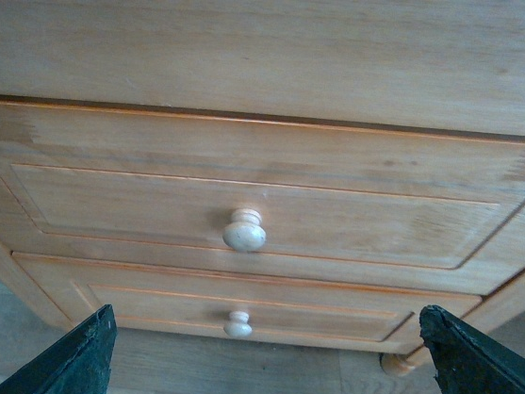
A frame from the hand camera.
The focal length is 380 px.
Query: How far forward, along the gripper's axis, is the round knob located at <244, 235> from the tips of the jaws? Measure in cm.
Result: ~11 centimetres.
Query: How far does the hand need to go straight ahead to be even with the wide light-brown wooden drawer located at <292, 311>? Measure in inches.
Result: ~7 inches.
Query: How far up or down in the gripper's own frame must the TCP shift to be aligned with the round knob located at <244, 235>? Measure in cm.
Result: Down by 4 centimetres.
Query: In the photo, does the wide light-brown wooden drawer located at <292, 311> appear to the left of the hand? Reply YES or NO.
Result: NO.
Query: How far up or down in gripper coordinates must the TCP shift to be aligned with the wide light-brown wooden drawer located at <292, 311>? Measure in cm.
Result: Down by 16 centimetres.
